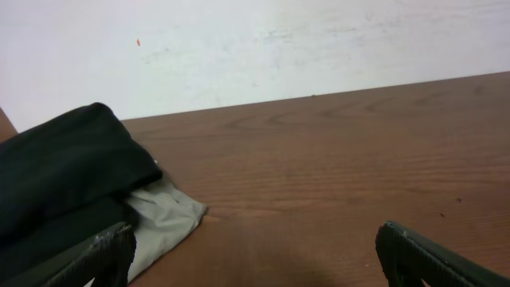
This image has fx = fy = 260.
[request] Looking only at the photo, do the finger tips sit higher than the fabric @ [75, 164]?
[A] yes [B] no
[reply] [B] no
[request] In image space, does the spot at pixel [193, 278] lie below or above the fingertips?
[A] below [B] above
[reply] [A] below
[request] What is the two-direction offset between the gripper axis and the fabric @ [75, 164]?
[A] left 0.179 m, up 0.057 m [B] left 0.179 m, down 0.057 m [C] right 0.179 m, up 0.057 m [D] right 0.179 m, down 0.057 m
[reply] [B] left 0.179 m, down 0.057 m
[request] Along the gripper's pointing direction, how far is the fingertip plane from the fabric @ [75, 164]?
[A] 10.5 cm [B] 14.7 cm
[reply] [B] 14.7 cm
